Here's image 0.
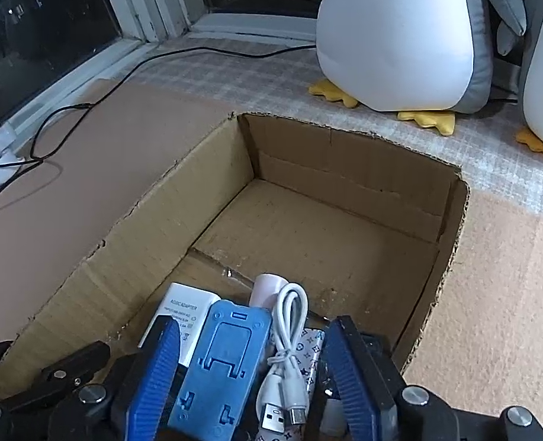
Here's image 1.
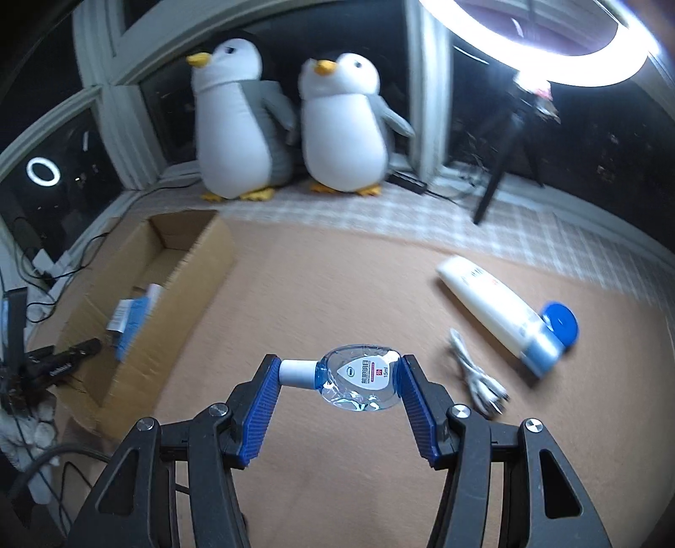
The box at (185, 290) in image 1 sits 22 cm from the camera.
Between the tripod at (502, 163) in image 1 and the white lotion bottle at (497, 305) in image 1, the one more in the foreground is the white lotion bottle.
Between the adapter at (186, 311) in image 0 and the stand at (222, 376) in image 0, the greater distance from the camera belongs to the adapter.
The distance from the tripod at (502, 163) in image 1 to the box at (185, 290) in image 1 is 38 cm.
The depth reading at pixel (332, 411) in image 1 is 19 cm.
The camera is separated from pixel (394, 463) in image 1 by 16 cm.
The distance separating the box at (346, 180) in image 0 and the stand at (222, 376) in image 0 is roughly 15 cm.
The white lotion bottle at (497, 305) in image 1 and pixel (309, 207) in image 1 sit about 28 cm from each other.
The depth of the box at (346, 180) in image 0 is 24 cm.
